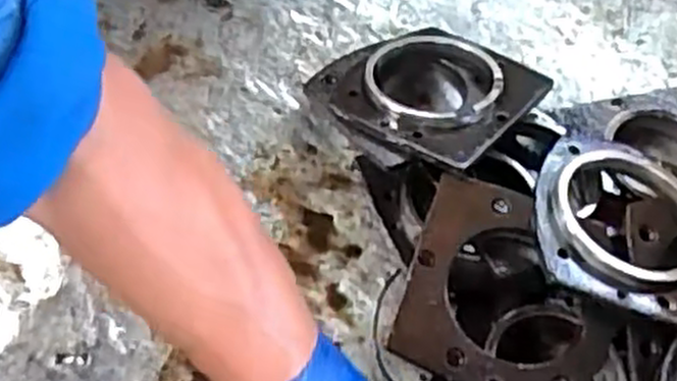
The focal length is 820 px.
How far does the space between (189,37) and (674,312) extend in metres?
0.45

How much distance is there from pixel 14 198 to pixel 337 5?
530 millimetres

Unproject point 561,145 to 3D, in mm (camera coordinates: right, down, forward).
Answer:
(178, -38, 670)

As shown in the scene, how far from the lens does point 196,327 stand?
0.39m

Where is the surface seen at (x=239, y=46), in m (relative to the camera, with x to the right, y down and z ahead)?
(-0.091, -0.132, 0.732)

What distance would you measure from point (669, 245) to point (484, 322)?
16.0cm

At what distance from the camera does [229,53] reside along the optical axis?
2.389 ft

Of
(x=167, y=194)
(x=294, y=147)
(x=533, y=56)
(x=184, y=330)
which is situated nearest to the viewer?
(x=167, y=194)

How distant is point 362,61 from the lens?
0.73 meters

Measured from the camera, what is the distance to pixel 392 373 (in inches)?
24.96

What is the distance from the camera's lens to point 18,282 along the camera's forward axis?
1.984 ft

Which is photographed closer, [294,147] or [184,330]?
[184,330]

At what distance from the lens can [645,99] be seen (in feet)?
2.48

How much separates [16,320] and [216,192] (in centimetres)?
29.6

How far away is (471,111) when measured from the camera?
66.4cm

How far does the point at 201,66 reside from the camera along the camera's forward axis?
0.72 meters

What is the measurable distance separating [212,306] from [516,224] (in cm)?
31.8

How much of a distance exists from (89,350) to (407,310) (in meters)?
0.23

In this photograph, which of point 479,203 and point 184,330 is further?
point 479,203

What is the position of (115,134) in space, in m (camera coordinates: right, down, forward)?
(-0.093, -0.023, 0.333)

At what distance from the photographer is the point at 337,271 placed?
0.67 meters

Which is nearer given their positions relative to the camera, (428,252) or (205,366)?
(205,366)

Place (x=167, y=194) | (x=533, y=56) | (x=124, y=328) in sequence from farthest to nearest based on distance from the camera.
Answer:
(x=533, y=56), (x=124, y=328), (x=167, y=194)
